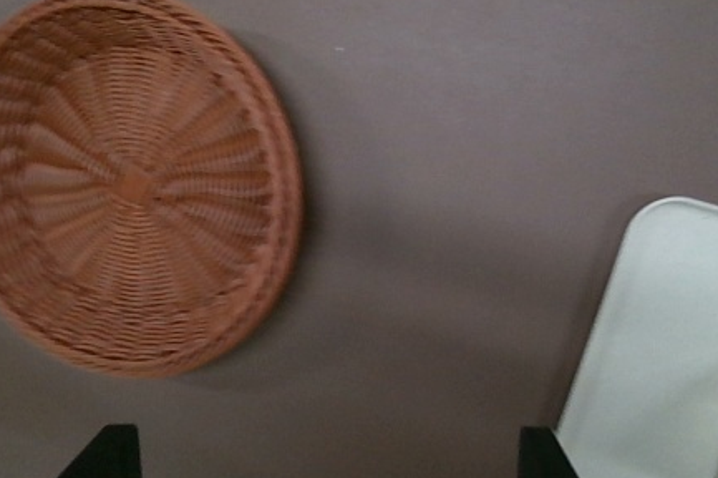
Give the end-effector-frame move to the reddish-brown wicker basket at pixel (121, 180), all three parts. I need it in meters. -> Left: 0.196 m; up: 0.032 m; forward: 0.366 m
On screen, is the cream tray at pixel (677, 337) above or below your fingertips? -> Above
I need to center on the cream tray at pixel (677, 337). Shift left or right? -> Right
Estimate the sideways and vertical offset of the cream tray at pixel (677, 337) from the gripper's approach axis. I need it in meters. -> Right: 0.236 m; down: 0.082 m
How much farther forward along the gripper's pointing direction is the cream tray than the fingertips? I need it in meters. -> 0.308 m
